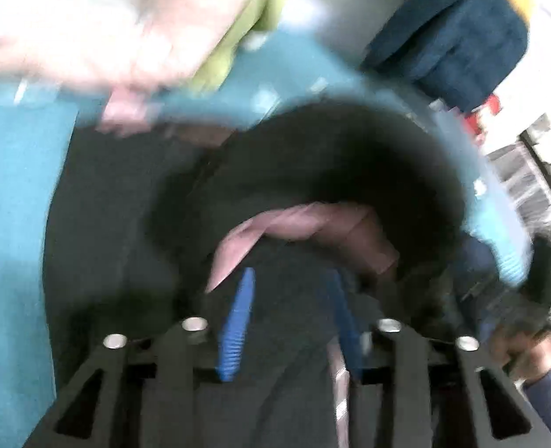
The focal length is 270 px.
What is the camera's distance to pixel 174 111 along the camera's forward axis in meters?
0.382

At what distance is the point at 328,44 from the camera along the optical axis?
0.871 meters

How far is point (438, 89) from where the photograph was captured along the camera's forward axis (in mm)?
769

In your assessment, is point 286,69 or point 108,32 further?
point 286,69

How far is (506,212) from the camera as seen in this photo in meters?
0.822

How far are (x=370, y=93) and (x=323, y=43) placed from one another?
0.302 meters

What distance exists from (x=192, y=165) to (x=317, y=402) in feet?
0.958

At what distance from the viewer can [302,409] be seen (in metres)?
0.218

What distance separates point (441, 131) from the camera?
1000 millimetres

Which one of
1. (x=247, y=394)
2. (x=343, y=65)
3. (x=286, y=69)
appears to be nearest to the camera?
(x=247, y=394)

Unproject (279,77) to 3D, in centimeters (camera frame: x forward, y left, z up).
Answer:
(58.4, -0.6, 35.1)

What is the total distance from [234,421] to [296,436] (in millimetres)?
67

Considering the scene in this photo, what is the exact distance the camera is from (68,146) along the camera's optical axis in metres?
0.264

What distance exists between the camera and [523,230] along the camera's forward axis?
0.767m

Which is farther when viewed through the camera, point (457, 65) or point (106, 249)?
point (457, 65)

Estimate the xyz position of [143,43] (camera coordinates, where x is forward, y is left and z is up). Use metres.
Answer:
(0.275, 0.186, 0.240)

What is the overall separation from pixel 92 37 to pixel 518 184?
1.393 meters

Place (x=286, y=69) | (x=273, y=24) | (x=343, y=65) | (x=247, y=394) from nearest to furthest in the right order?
(x=247, y=394) < (x=273, y=24) < (x=286, y=69) < (x=343, y=65)

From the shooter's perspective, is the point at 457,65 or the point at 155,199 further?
the point at 457,65

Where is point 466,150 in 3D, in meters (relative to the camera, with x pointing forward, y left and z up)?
(0.985, -0.874, 0.325)

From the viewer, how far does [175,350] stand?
68mm

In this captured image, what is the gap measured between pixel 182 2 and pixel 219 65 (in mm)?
193

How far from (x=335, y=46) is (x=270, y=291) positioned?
3.299 feet
